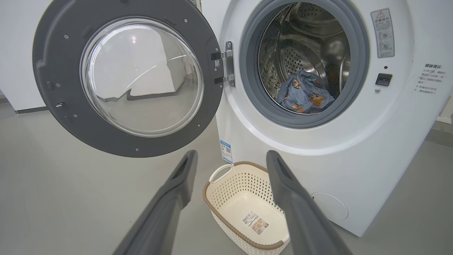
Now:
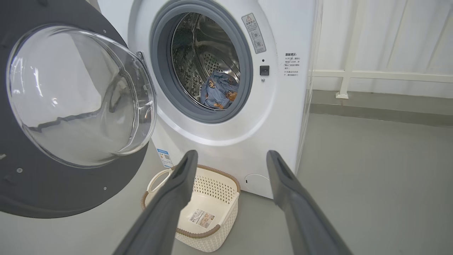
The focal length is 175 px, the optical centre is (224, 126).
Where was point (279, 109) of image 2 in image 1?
[390, 130]
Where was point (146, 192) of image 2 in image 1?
[208, 182]
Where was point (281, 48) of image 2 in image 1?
[422, 56]
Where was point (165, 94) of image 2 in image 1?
[244, 87]
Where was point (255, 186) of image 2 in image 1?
[323, 206]
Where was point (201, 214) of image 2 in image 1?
[254, 218]
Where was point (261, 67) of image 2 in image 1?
[380, 75]
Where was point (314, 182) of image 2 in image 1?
[393, 220]
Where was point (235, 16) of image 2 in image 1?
[362, 11]
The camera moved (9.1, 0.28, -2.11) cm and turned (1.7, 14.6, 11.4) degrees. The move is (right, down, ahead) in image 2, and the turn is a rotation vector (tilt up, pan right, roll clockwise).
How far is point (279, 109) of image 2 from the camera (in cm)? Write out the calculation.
In image 1: (390, 130)
Lens distortion: too large to triangulate
Estimated depth ≈ 39.8 cm
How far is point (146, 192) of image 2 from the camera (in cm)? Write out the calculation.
In image 1: (208, 182)
Lens distortion: small
With the camera's turn undone = (208, 182) rotated by (-1.7, -14.6, -11.4) degrees = (174, 198)
Parallax in x = 174 - 146 = 28 px
Pixels from centre = 174 - 224 = -50 px
Depth = (focal length · move right - pixels from centre · move ahead) / parallax = (175 · 9.1 - (-50) · (-2.11)) / 28 = (1592.5 - 105.5) / 28 = 1487 / 28 = 53.1 cm
